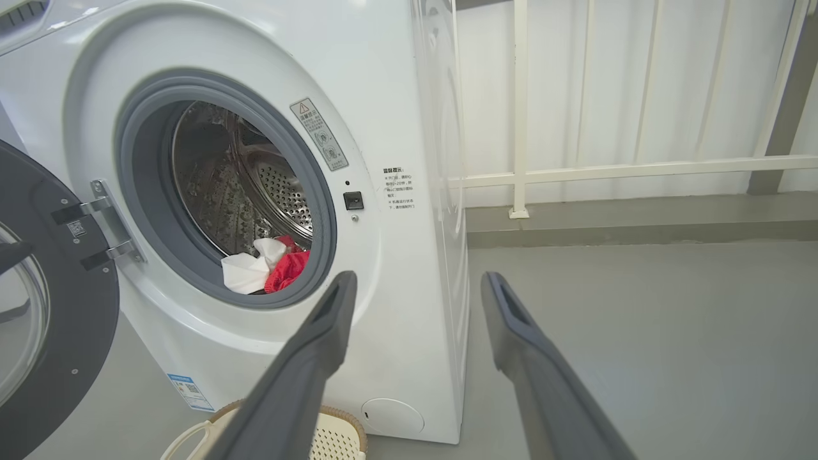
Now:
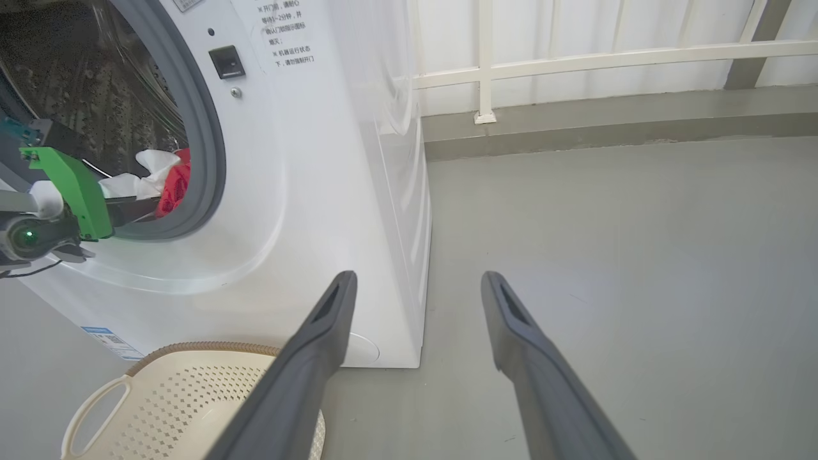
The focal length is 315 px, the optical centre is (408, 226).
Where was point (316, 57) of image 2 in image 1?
[415, 205]
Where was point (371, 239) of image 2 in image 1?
[433, 324]
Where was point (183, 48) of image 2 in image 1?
[325, 189]
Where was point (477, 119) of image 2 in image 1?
[511, 214]
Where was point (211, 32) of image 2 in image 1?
[347, 183]
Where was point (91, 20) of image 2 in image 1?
[225, 136]
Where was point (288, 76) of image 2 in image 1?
[395, 215]
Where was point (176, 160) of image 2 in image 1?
[284, 247]
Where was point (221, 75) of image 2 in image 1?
[347, 207]
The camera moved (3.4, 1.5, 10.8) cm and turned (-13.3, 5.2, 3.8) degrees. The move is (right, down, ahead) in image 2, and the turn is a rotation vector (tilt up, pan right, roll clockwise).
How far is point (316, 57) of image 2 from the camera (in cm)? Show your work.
Same point in image 1: (415, 205)
Lens distortion: small
With the camera's turn undone = (415, 205) rotated by (13.3, -5.2, -3.8) degrees = (382, 129)
Parallax in y = 129 - 57 = 72 px
Pixels from centre = 129 - 226 = -97 px
Depth = (focal length * move down - pixels from centre * move ahead) / parallax = (315 * 1.5 - (-97) * 10.8) / 72 = (472.5 - (-1047.6)) / 72 = 1520.1 / 72 = 21.1 cm
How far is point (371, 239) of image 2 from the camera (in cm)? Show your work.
Same point in image 1: (433, 324)
Lens distortion: small
With the camera's turn undone = (433, 324) rotated by (13.3, -5.2, -3.8) degrees = (408, 247)
Parallax in x = 408 - 371 = 37 px
Pixels from centre = 408 - 408 = 0 px
Depth = (focal length * move right - pixels from centre * move ahead) / parallax = (315 * 3.4 - 0 * 10.8) / 37 = (1071 - 0) / 37 = 1071 / 37 = 28.9 cm
